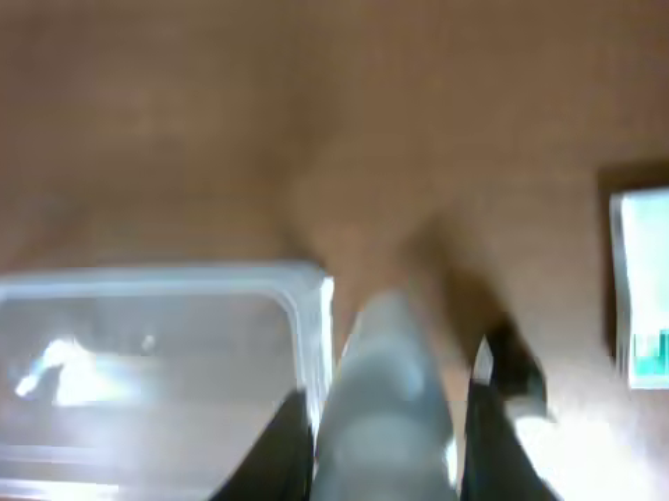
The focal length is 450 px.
extra depth of point (509, 258) over point (296, 462): 222 millimeters.
measured depth of point (13, 233): 359 millimeters.
distance from point (13, 233) to point (0, 64): 124 millimeters.
point (613, 384) depth estimate: 285 millimeters.
real distance point (127, 74) to point (613, 384): 391 millimeters.
